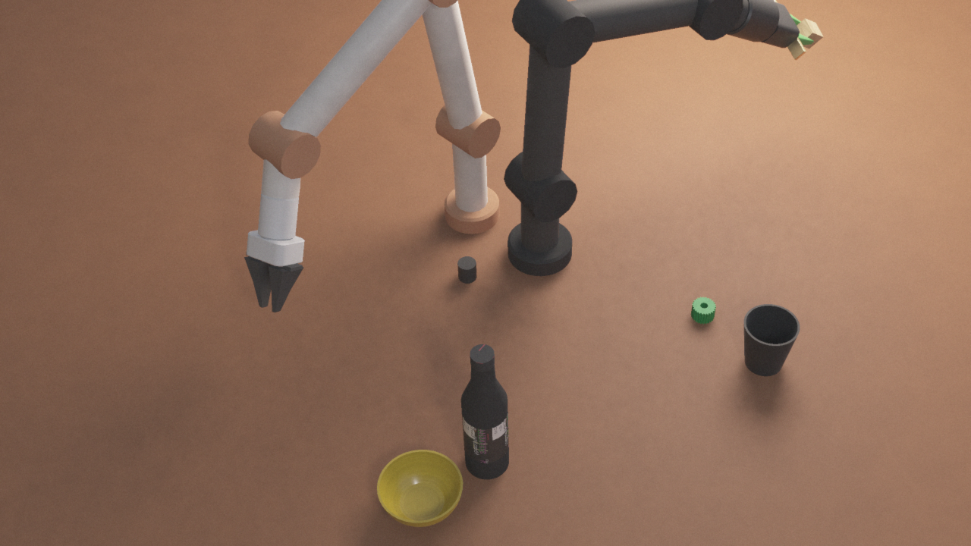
**Question:** How far does the bottle seen at 485,418 lie from the point of view of this shot?
**Answer:** Roughly 4.9 feet.

**Question:** Depth to the point at 544,244, please.
**Answer:** I'd say 6.0 feet.

**Question:** Less than 3 feet from the camera: is that where the cube seen at 809,32 is? Return a boolean.
**Answer:** false

**Question:** Calculate the distance from the cap seen at 466,269 to the point at 290,415.
**Answer:** Close to 1.2 feet.

